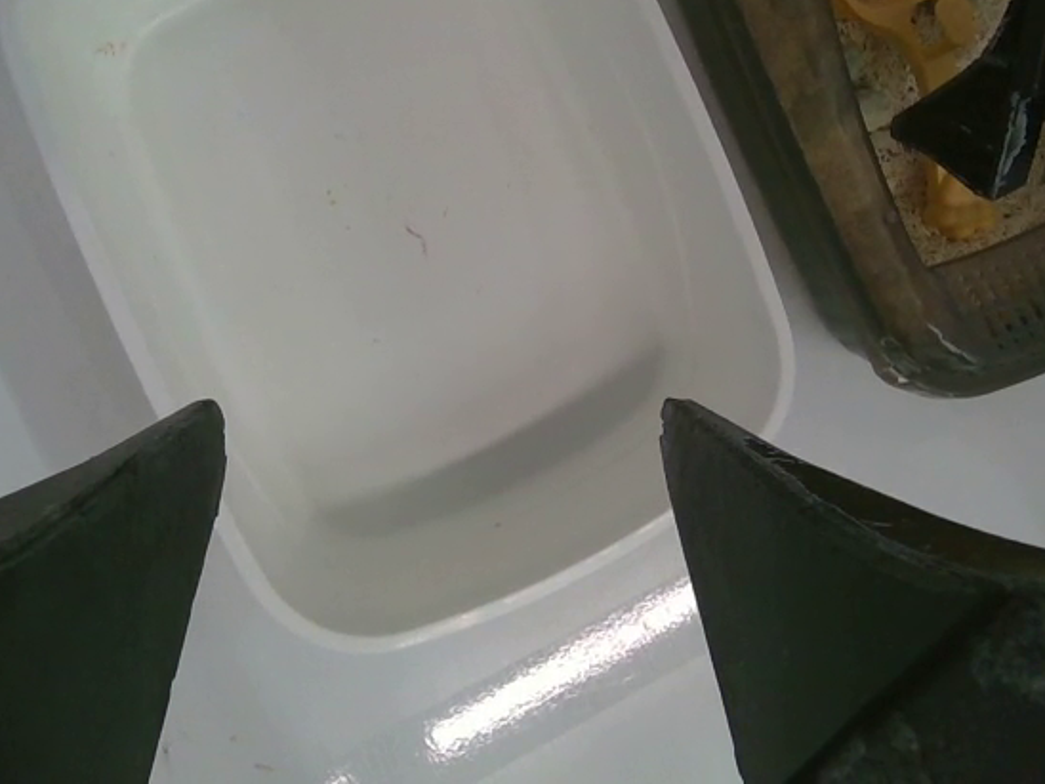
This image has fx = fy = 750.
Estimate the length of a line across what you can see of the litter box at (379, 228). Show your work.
Real size ≈ 27.8 cm
Opposite edges: (122, 338), (697, 93)
Size in the image = √((697 − 122)² + (338 − 93)²) = 625 px
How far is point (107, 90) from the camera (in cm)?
37.2
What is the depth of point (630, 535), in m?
0.332
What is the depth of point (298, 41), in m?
0.395
